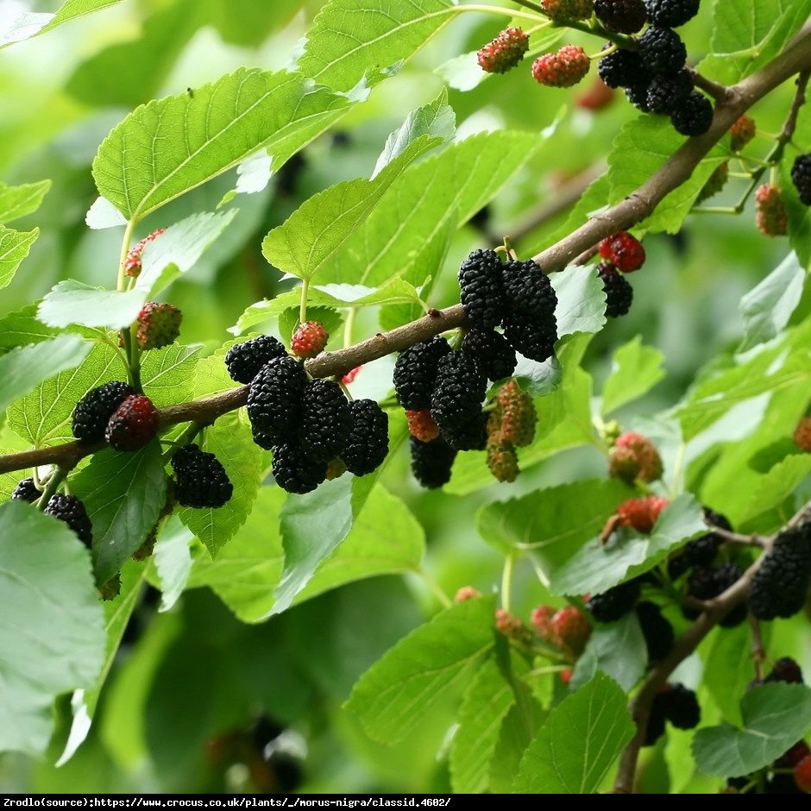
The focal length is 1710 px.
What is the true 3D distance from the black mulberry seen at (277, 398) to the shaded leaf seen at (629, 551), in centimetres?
17.5cm

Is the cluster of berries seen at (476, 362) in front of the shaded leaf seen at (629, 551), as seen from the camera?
yes

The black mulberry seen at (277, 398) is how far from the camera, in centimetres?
43.7cm

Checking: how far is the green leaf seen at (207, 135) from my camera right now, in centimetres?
45.3cm

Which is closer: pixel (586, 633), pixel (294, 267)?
pixel (294, 267)

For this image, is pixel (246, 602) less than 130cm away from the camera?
yes

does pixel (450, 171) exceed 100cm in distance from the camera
no

